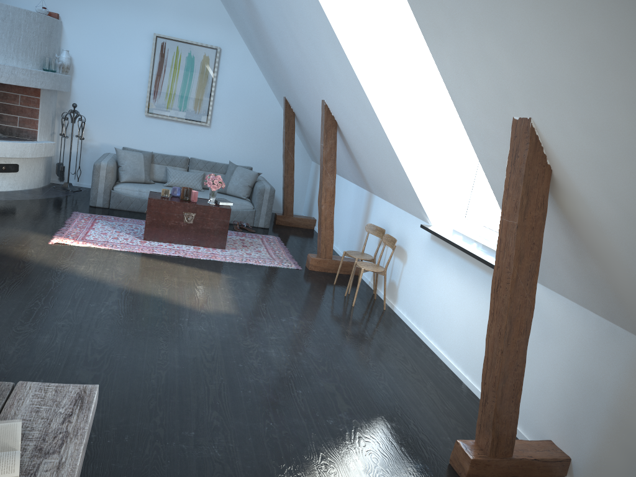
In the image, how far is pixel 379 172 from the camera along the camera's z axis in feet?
18.0

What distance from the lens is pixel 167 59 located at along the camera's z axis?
8.16m

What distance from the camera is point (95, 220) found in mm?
6610

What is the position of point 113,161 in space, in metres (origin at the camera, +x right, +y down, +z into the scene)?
(-2.77, -1.05, 7.45)

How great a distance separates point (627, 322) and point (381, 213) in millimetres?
3477

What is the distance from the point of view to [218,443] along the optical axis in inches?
111

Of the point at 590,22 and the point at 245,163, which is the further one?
the point at 245,163

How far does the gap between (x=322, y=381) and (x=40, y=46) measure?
6.20 meters

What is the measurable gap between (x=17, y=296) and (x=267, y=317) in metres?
1.90

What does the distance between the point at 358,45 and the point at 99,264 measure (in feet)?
9.97

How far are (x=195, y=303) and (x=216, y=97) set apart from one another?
4767 millimetres

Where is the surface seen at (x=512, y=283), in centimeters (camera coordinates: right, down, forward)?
(93, 22, 263)

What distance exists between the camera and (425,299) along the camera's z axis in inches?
189

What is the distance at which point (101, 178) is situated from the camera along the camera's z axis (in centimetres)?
717

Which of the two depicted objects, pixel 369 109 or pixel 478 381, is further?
pixel 369 109

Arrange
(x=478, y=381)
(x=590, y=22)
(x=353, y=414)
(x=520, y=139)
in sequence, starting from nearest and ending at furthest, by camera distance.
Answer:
1. (x=590, y=22)
2. (x=520, y=139)
3. (x=353, y=414)
4. (x=478, y=381)

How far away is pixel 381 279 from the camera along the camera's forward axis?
578cm

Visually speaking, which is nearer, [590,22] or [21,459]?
[21,459]

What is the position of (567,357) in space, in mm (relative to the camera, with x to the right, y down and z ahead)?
(1417, 674, 3122)

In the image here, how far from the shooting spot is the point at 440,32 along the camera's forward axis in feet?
8.96

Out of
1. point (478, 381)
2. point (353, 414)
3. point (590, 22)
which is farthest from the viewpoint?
point (478, 381)

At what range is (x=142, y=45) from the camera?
317 inches

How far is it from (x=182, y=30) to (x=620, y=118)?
7.42m
